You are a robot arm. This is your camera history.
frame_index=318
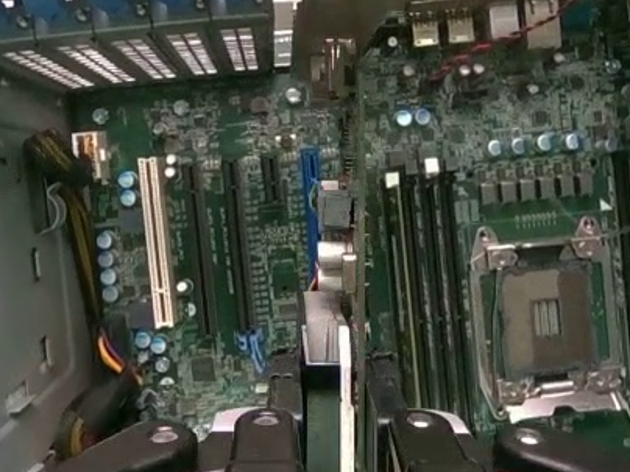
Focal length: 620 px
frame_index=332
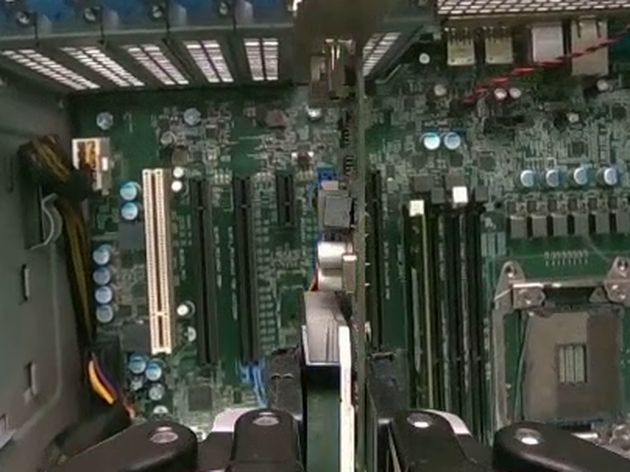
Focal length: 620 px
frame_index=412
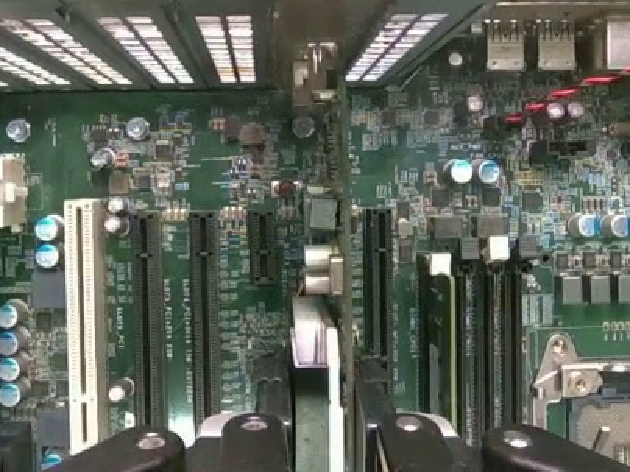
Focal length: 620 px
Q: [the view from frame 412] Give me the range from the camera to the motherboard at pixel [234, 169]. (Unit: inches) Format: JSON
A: {"value_in": 8.6}
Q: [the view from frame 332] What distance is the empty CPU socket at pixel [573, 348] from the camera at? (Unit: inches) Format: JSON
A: {"value_in": 12.2}
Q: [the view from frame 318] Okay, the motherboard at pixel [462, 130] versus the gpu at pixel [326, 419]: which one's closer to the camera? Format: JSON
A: {"value": "gpu"}
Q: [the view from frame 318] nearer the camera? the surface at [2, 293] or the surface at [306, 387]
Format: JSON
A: {"value": "surface at [306, 387]"}
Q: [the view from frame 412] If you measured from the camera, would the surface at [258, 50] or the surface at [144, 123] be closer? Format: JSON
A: {"value": "surface at [258, 50]"}
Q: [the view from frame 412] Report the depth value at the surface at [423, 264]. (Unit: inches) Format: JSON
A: {"value_in": 8.7}
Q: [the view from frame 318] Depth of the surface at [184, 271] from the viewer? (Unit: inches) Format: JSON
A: {"value_in": 12.6}
